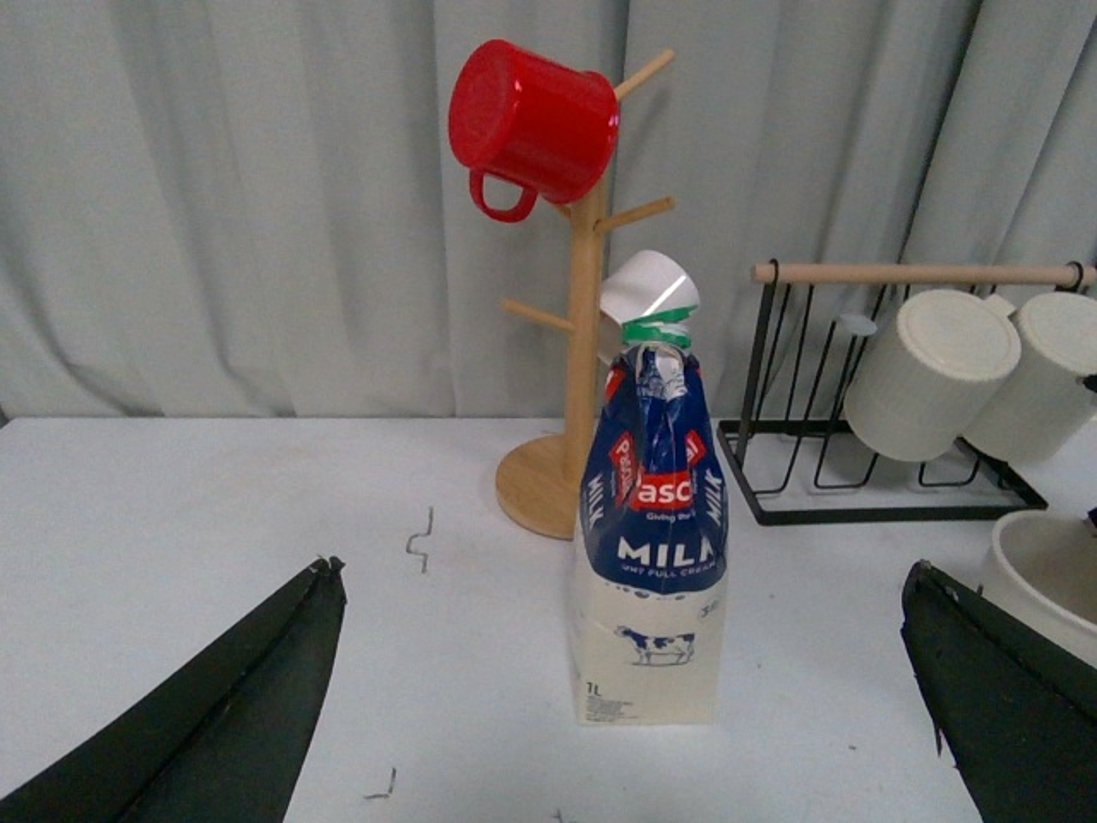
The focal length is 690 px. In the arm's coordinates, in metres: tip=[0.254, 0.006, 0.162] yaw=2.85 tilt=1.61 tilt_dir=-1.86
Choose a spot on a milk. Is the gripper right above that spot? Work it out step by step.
Milk: at (650, 549)
Spot straight below the gripper: below the picture
Offset right in the picture ≈ 0.039 m
Offset up in the picture ≈ 0.154 m
Picture right, in the arm's axes = (cos(yaw), sin(yaw)) = (cos(2.85), sin(2.85)) = (-0.958, 0.287)
Picture up, in the arm's axes = (-sin(yaw), cos(yaw)) = (-0.287, -0.958)
Move = offset right · picture right + offset up · picture up = 0.039 · (-0.958, 0.287) + 0.154 · (-0.287, -0.958) = (-0.082, -0.136) m
New position = tip + move = (0.254, 0.006) + (-0.082, -0.136) = (0.172, -0.130) m
Length of the move = √((-0.082)² + (-0.136)²) = 0.159 m
Lined up (within 0.02 m)? 0.159 ≥ 0.02, so no
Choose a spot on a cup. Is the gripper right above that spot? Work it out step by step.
Cup: at (1048, 573)
Spot straight below the gripper: below the picture
Offset right in the picture ≈ 0.293 m
Offset up in the picture ≈ 0.233 m
Picture right, in the arm's axes = (cos(yaw), sin(yaw)) = (cos(2.85), sin(2.85)) = (-0.958, 0.287)
Picture up, in the arm's axes = (-sin(yaw), cos(yaw)) = (-0.287, -0.958)
Move = offset right · picture right + offset up · picture up = 0.293 · (-0.958, 0.287) + 0.233 · (-0.287, -0.958) = (-0.348, -0.139) m
New position = tip + move = (0.254, 0.006) + (-0.348, -0.139) = (-0.094, -0.133) m
Length of the move = √((-0.348)² + (-0.139)²) = 0.375 m
Lined up (within 0.02 m)? 0.375 ≥ 0.02, so no
